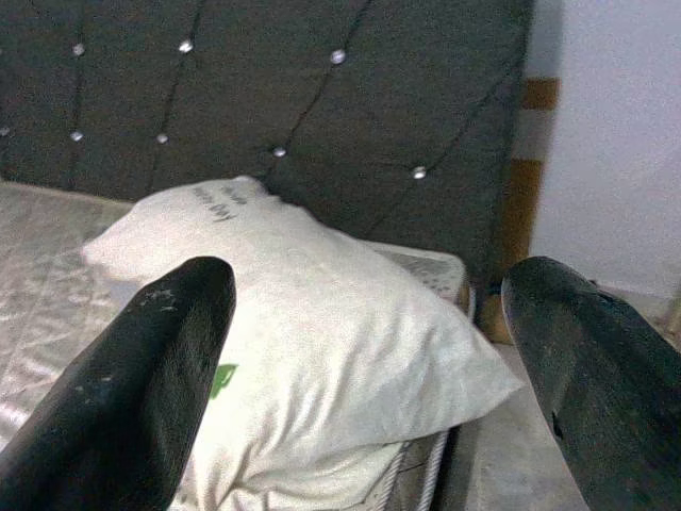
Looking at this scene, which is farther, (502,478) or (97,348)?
(502,478)

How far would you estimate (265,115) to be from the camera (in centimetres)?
74.6

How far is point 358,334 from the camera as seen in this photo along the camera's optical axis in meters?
0.46

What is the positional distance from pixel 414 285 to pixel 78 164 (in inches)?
35.08

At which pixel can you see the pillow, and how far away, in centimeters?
(319,352), 44.7 centimeters

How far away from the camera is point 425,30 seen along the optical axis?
1.904ft

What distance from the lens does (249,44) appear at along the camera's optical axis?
689mm

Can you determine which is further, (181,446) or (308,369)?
(308,369)

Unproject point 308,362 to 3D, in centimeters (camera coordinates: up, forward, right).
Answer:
(-10.8, 44.1, -3.5)

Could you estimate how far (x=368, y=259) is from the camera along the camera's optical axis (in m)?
0.56

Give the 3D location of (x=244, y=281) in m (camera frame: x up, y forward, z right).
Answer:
(-0.029, 0.509, -0.115)

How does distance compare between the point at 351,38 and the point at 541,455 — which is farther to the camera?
the point at 541,455

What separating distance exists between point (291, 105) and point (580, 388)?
27.95 inches

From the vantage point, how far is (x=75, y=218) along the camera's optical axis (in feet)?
3.25

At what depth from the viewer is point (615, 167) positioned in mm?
932

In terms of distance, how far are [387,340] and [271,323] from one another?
0.416 ft

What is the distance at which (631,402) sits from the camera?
61 millimetres

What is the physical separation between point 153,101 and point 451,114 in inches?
22.36
